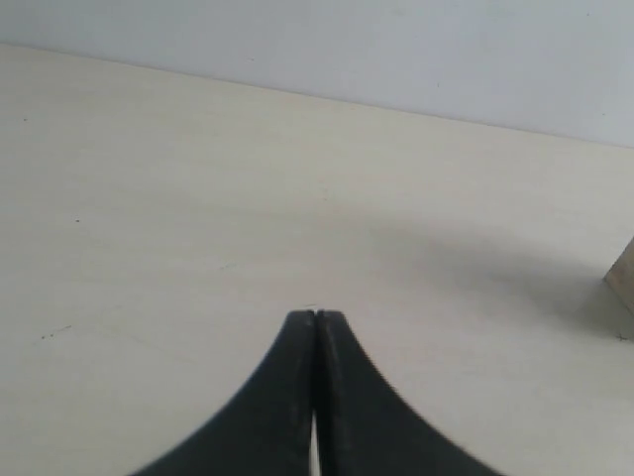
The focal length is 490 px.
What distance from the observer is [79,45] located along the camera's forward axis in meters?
0.630

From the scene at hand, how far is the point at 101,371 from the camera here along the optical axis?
11.42 inches

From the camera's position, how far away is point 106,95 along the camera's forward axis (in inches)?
22.17

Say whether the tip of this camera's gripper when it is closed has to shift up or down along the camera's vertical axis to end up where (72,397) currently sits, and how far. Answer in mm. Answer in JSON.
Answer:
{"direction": "down", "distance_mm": 69}

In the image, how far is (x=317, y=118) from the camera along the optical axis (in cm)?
61.5

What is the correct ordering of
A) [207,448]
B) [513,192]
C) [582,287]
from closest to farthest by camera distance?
[207,448]
[582,287]
[513,192]

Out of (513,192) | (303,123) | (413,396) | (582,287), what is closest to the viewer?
(413,396)

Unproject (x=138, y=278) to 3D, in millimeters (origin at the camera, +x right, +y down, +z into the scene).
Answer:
(-127, 45, 352)

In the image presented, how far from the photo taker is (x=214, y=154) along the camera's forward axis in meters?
0.503

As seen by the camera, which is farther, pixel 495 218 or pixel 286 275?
pixel 495 218

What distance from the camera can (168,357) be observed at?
305mm

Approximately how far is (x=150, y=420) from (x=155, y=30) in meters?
0.502

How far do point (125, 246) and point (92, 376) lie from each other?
11.4 cm

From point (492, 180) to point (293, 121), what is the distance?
0.807ft

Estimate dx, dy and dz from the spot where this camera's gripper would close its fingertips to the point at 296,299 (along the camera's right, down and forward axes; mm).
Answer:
(-16, 30, 243)

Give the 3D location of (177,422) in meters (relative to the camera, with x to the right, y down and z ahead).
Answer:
(-0.077, 0.115, 0.273)

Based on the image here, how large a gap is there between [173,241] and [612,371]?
34.5cm

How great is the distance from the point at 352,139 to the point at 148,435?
0.408 m

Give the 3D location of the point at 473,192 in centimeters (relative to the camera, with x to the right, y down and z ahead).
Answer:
(17.2, -2.5, 53.5)

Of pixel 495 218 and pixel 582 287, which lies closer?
pixel 582 287

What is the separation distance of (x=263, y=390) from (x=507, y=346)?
328mm

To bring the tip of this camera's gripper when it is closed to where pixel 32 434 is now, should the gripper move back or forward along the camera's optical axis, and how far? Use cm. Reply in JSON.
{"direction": "forward", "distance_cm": 13.5}

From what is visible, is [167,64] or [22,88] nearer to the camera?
[22,88]

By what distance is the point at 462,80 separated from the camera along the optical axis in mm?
662

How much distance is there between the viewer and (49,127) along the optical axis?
19.17 inches

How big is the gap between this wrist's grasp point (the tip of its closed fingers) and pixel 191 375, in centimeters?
20.5

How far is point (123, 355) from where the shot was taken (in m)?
0.301
